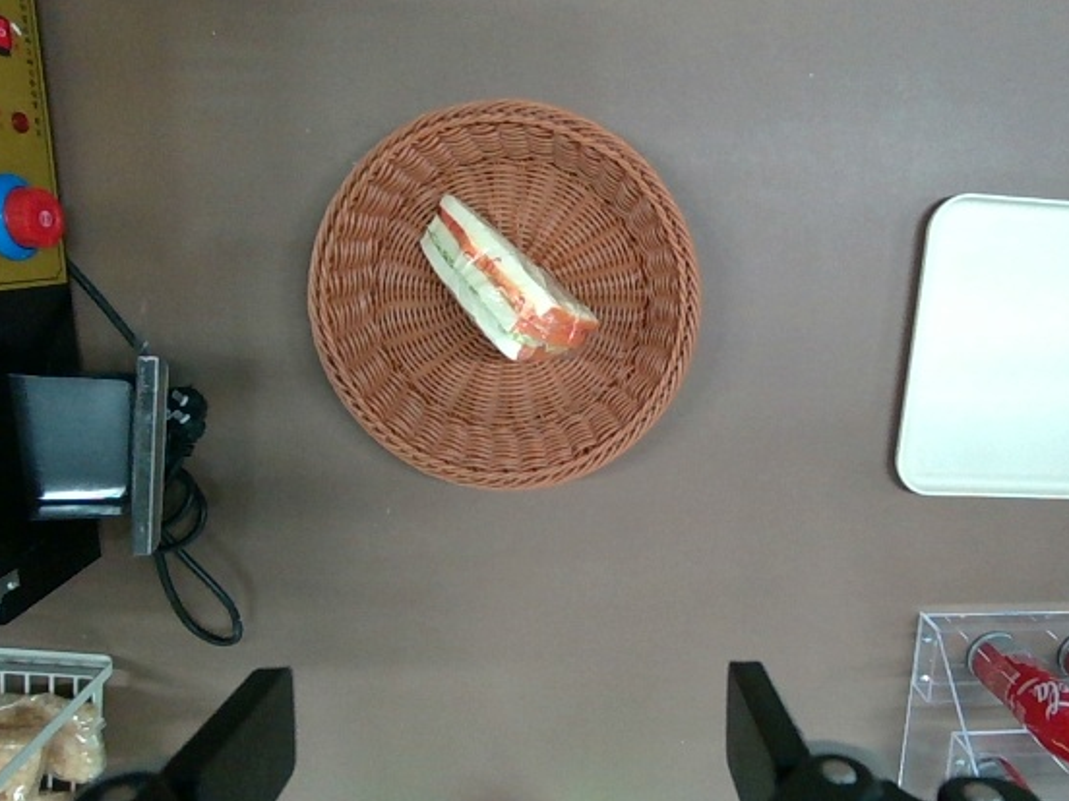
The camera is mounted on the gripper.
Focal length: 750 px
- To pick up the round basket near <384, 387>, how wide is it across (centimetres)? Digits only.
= 29.4
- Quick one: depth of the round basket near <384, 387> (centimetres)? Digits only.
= 59.5
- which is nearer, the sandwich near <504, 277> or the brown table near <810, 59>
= sandwich
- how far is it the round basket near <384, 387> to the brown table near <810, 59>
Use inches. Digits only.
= 17.0
